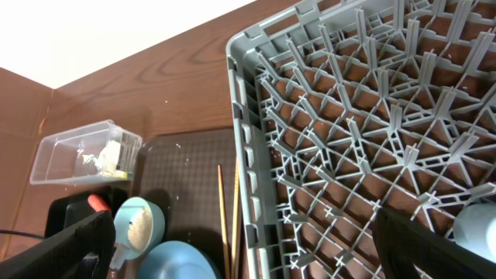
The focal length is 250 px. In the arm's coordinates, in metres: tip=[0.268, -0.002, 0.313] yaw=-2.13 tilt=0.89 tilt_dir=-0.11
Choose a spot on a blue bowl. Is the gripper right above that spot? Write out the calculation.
Blue bowl: at (174, 260)
Where the gripper would land: (352, 229)
Gap right in the image ≈ -0.322 m
Gap up in the image ≈ -0.056 m
Image right, in the arm's axes = (cos(yaw), sin(yaw)) = (cos(-2.13), sin(-2.13)) = (-0.531, -0.848)
Image up, in the arm's axes = (-sin(yaw), cos(yaw)) = (0.848, -0.531)
Move = gap right × image right + gap up × image up = -0.322 × (-0.531, -0.848) + (-0.056) × (0.848, -0.531) = (0.123, 0.303) m
Target = tip + move = (0.268, -0.002) + (0.123, 0.303) = (0.391, 0.301) m
Length of the move = √(0.123² + 0.303²) = 0.327 m
Lined up (within 0.02 m)? 0.327 ≥ 0.02, so no
